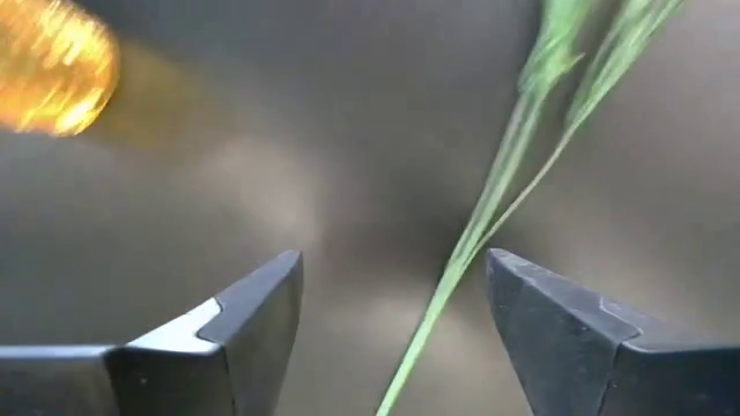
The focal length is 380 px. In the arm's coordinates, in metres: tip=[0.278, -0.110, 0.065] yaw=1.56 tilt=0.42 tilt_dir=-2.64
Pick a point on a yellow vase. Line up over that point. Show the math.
Yellow vase: pixel (60, 56)
Going straight down, the gripper lands at: (422, 243)
Error right in the picture: about -0.160 m
Error up in the picture: about 0.086 m
Picture right, in the arm's axes = (cos(yaw), sin(yaw)) = (cos(1.56), sin(1.56)) = (0.011, 1.000)
Picture up, in the arm's axes = (-sin(yaw), cos(yaw)) = (-1.000, 0.011)
Move = error right * picture right + error up * picture up = -0.160 * (0.011, 1.000) + 0.086 * (-1.000, 0.011) = (-0.088, -0.159) m
Target = tip + move = (0.278, -0.110) + (-0.088, -0.159) = (0.190, -0.269) m
Length of the move = sqrt((-0.088)^2 + (-0.159)^2) = 0.182 m
Lined up before moving (within 0.02 m)? 0.182 >= 0.02, so no
